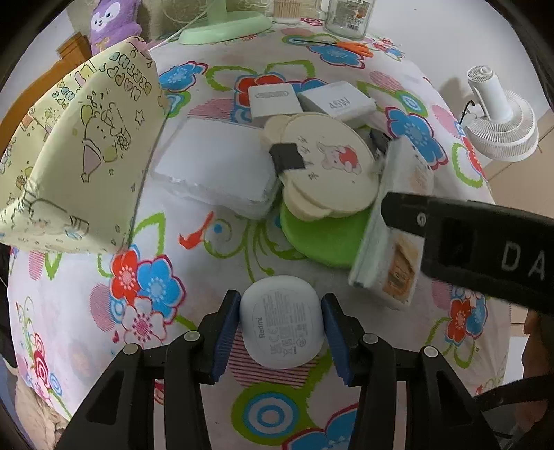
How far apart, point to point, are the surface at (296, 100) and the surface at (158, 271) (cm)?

16.3

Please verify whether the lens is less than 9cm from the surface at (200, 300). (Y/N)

N

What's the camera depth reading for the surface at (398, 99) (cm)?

18.4

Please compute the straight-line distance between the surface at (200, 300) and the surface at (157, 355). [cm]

5.8

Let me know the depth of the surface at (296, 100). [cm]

14.0

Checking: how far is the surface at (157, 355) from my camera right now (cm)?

6.7

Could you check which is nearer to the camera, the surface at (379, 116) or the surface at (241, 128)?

surface at (241, 128)

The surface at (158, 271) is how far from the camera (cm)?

12.7

